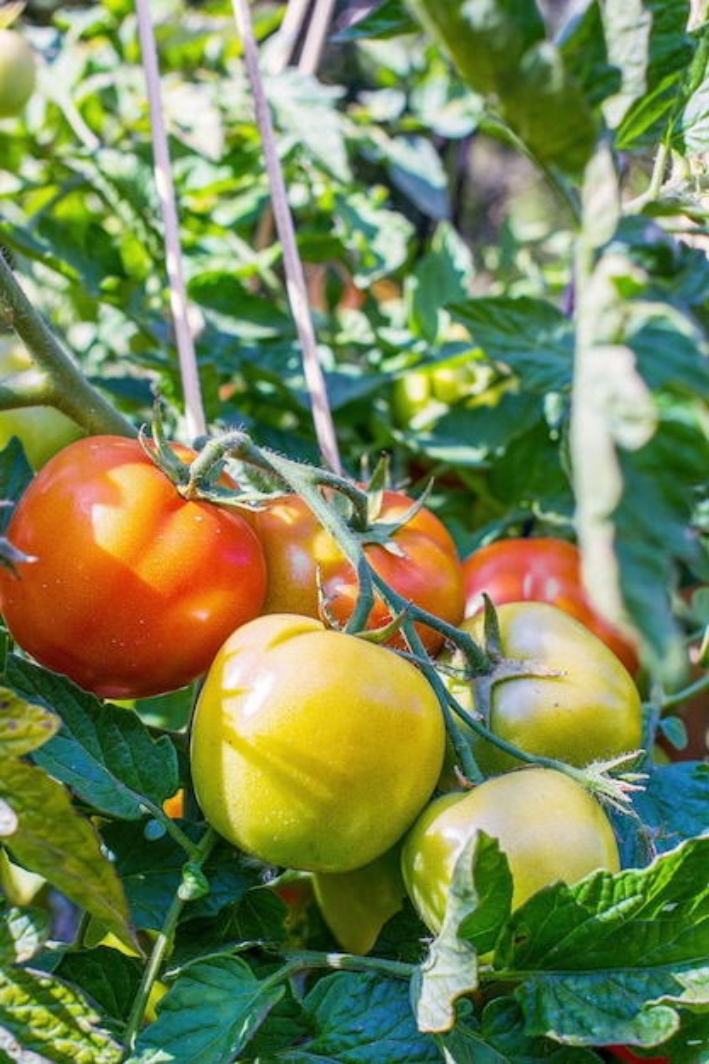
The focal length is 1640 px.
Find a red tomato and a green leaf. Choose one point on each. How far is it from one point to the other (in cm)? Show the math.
Red tomato: pixel (339, 578), depth ~ 52.6 cm
Green leaf: pixel (463, 932), depth ~ 44.6 cm
Difference in the image plane ~ 10.0 cm
Depth difference = 52.6 - 44.6 = 8.0 cm
Distance = sqrt(difference in the image plane**2 + depth difference**2) = sqrt(10.0**2 + 8.0**2) = 12.8 cm
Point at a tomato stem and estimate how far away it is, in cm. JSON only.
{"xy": [162, 949], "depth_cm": 46.3}
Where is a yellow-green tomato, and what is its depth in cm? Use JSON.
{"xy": [311, 743], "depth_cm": 44.9}
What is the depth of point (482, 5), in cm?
36.0
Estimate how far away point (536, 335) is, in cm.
63.6
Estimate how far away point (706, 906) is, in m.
0.443
